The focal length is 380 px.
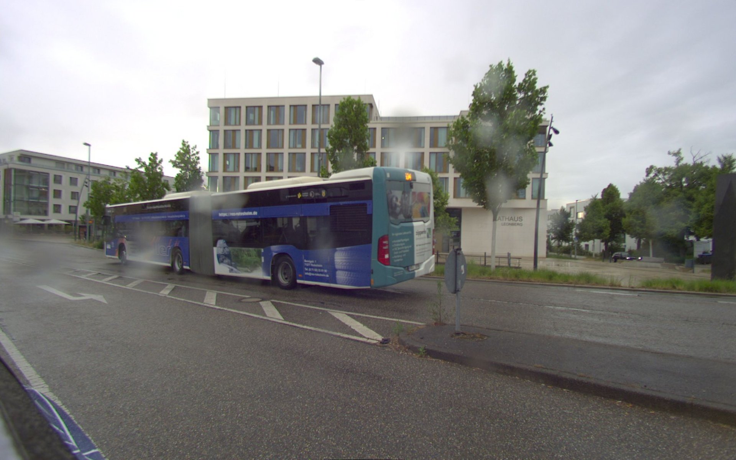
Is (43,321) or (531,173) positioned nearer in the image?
(43,321)

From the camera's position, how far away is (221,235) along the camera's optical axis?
39.4 feet

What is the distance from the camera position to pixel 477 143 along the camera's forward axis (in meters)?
14.1

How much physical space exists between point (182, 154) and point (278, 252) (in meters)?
19.0

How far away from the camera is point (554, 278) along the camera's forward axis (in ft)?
41.9

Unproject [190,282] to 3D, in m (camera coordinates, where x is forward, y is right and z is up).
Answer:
(12.39, -5.56, -1.70)

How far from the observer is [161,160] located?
29.8m

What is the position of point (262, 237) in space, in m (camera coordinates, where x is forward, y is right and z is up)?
(14.02, -3.65, -0.31)

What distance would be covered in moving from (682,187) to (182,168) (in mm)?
61230

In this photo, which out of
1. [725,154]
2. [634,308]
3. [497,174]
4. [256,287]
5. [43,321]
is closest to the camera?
[43,321]

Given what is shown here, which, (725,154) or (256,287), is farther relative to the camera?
(725,154)

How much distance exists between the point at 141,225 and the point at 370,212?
1367 cm

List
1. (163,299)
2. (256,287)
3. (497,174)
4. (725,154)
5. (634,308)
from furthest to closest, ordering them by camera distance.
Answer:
(725,154) > (497,174) > (256,287) > (163,299) > (634,308)

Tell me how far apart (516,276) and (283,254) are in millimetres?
7559

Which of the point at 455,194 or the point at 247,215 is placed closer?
the point at 455,194

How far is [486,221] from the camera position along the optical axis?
51.0 meters

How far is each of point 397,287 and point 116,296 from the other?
6938 mm

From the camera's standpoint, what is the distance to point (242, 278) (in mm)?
11470

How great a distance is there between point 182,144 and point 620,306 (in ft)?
85.3

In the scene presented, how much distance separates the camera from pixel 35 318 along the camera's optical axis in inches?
277

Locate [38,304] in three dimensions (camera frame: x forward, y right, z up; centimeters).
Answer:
(868, -733, -166)

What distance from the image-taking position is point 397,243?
811 centimetres

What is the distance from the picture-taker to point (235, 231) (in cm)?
1369
